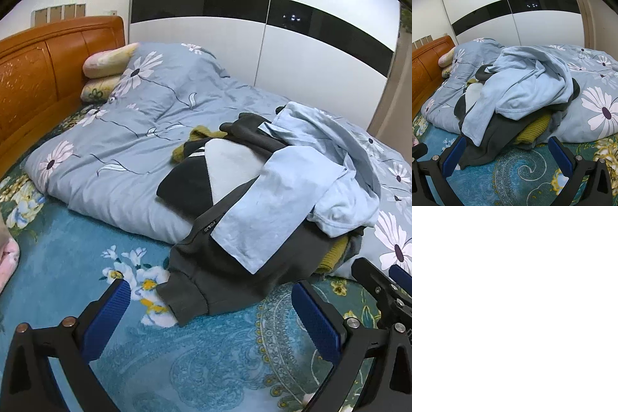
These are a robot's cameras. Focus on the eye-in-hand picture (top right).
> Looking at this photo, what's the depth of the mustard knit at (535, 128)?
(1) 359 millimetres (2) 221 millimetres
2
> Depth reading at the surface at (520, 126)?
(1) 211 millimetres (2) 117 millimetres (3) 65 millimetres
1
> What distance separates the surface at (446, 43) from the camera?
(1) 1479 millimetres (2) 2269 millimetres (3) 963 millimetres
3
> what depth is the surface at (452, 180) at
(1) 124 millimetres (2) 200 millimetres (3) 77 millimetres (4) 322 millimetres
2
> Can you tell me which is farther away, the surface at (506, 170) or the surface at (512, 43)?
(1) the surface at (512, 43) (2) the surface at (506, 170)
1
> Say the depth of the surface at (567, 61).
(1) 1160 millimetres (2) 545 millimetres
2
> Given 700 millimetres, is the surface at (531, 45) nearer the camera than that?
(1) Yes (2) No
2
